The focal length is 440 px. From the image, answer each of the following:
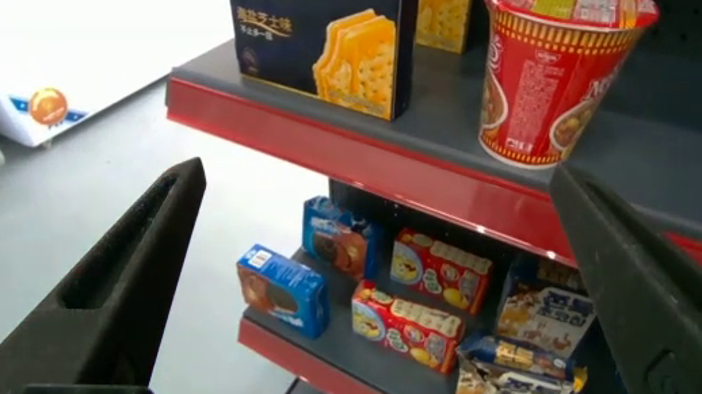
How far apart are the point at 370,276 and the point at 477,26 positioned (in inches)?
17.11

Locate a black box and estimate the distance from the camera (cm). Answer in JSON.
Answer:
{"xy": [323, 26], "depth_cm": 34.9}

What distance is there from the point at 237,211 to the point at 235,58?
4.254 feet

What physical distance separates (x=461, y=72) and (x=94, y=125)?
88.28 inches

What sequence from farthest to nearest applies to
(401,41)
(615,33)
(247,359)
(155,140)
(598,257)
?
(155,140), (247,359), (401,41), (615,33), (598,257)

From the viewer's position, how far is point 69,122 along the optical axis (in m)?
2.110

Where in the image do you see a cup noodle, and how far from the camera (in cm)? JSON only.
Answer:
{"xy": [560, 67], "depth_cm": 25.4}

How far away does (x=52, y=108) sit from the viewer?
2.022 m

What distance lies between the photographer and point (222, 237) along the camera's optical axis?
5.259 feet

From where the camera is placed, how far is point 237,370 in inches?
49.07

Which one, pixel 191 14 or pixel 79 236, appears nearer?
pixel 79 236

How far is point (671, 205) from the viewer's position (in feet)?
0.923

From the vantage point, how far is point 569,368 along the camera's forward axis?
0.468m

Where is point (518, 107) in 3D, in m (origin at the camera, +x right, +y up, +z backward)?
(0.107, 0.057, -0.285)

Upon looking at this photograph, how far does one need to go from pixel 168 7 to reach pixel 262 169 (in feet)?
4.179

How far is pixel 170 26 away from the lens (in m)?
2.479

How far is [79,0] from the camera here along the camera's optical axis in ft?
6.658

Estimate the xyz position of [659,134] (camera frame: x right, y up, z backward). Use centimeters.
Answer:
(23.9, 4.8, -34.5)

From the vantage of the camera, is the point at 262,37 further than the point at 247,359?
No
